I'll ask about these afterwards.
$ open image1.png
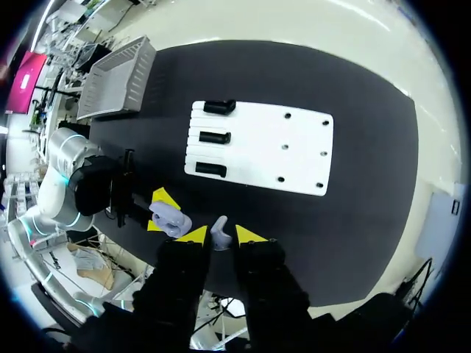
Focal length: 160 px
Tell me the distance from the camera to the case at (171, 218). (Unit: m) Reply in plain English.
From where the picture was taken, the case at (171, 218) is about 0.160 m away.
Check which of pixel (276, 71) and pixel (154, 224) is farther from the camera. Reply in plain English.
Given pixel (276, 71) and pixel (154, 224), the farther one from the lens is pixel (276, 71).
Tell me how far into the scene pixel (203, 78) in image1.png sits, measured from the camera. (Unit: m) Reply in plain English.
The range from the camera to pixel (203, 78) in image1.png is 0.311 m.
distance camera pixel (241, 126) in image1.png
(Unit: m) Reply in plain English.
Along the camera's viewing axis, pixel (241, 126) in image1.png is 0.293 m out.
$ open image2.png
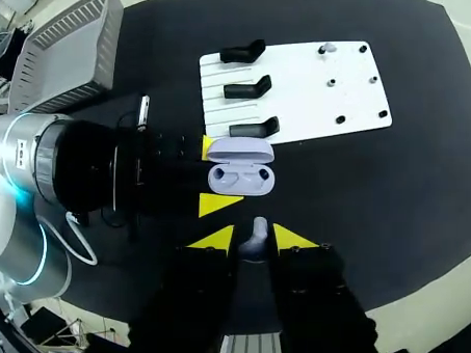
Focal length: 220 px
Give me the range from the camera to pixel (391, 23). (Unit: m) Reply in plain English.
Looking through the camera, pixel (391, 23) is about 0.279 m away.
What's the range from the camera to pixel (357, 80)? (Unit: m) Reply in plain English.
The depth of pixel (357, 80) is 0.288 m.
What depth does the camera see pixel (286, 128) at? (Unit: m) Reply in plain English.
The camera sees pixel (286, 128) at a depth of 0.303 m.
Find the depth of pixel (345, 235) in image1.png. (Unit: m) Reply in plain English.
Seen from the camera, pixel (345, 235) in image1.png lies at a depth of 0.258 m.
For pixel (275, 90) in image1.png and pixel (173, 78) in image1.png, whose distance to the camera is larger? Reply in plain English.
Of pixel (275, 90) in image1.png and pixel (173, 78) in image1.png, the one farther from the camera is pixel (173, 78) in image1.png.
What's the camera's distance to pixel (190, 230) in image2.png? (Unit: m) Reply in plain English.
Looking through the camera, pixel (190, 230) in image2.png is about 0.325 m away.
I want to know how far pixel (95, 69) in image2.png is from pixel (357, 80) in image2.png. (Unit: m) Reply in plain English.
Pixel (357, 80) in image2.png lies at a distance from pixel (95, 69) in image2.png of about 0.422 m.
